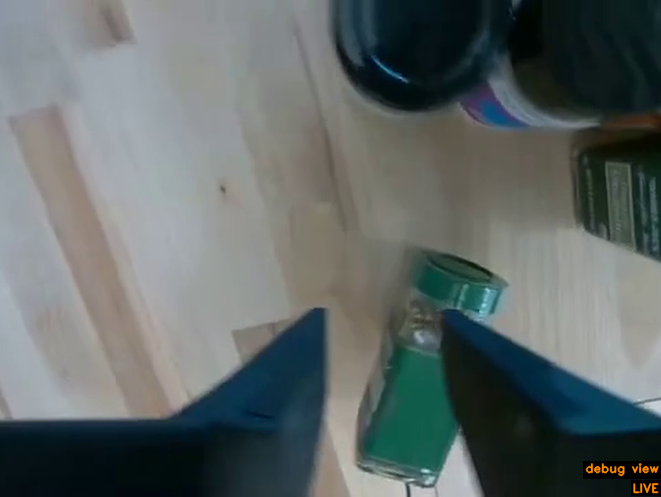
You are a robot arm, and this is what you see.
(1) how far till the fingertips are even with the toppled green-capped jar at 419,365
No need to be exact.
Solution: 7 centimeters
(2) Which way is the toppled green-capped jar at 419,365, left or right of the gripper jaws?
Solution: right
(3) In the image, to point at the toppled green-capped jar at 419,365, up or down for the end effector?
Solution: down
